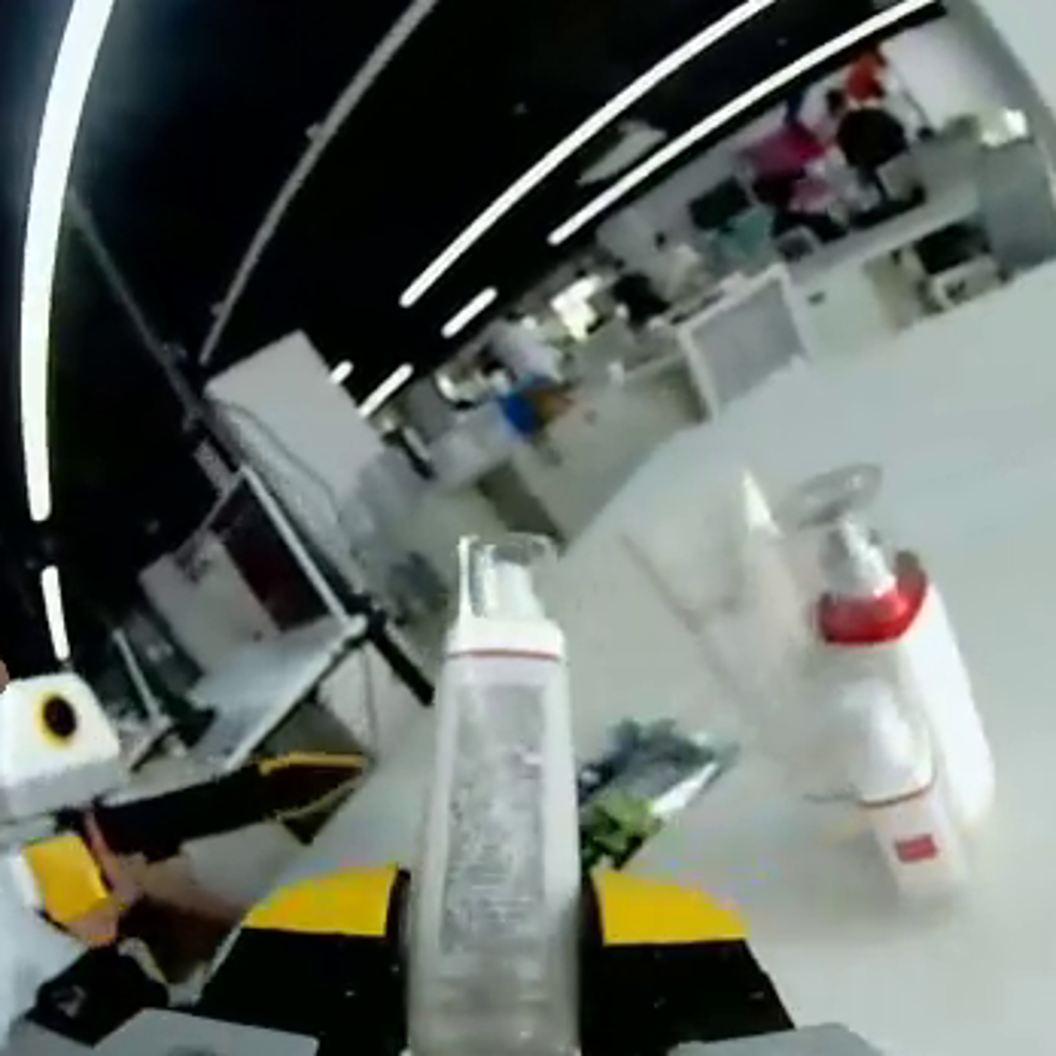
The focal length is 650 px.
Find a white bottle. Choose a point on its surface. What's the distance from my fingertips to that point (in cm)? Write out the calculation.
Where the fingertips would meet: at (554, 840), depth ≈ 12.8 cm
White bottle: at (497, 881), depth ≈ 9.5 cm
Forward = object depth − fingertip depth = 9.5 − 12.8 = -3.3 cm
Right of the fingertips ≈ -1.2 cm
Down from the fingertips ≈ -0.7 cm
Distance = √(forward² + right² + down²) = √((-3.3)² + (-1.2)² + (-0.7)²) = 3.6 cm
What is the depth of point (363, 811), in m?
0.646
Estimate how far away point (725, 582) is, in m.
0.224
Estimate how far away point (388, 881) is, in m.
0.099
